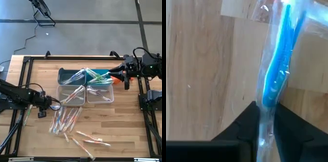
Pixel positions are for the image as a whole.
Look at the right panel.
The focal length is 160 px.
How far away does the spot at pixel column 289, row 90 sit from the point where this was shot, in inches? 4.0
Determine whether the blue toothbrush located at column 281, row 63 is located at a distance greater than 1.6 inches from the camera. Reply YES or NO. YES
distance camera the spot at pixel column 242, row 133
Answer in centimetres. 6.4
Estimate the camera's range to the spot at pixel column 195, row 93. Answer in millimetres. 100
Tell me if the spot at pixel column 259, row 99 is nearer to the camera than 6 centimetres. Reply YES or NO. NO
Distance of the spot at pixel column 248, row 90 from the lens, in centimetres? 10.1
